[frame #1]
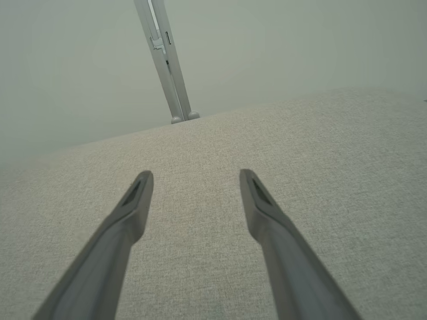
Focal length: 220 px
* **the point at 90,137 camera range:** 0.715 meters
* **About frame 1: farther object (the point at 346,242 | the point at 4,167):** The point at 4,167
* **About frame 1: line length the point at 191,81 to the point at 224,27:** 0.170 meters
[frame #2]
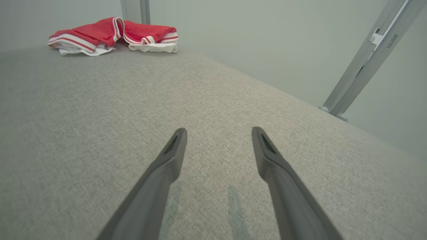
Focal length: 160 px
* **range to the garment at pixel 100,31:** 0.299 meters
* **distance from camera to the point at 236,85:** 0.280 meters
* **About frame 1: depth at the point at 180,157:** 0.308 meters
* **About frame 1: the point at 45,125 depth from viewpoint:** 0.669 meters
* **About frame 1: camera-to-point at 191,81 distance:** 0.672 meters
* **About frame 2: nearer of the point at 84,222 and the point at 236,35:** The point at 84,222
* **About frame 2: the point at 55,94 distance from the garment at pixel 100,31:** 0.169 meters
